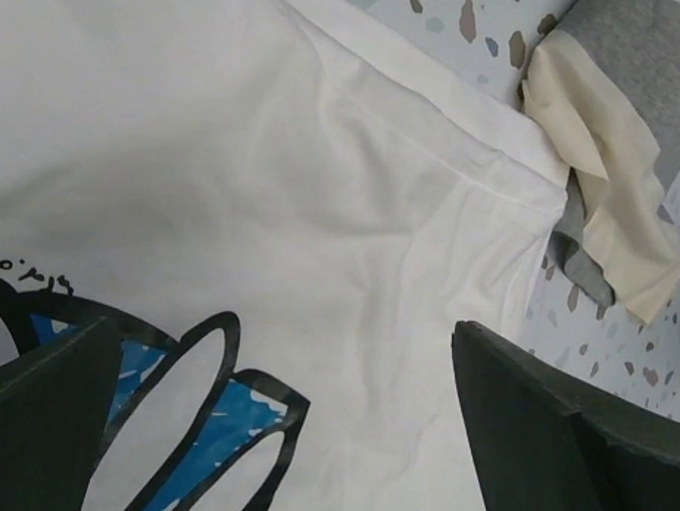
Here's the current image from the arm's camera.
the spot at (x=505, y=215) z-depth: 274 mm.
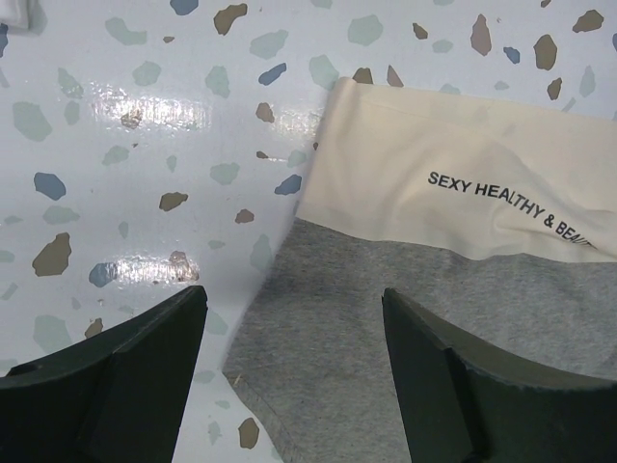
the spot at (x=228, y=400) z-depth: 218 mm.
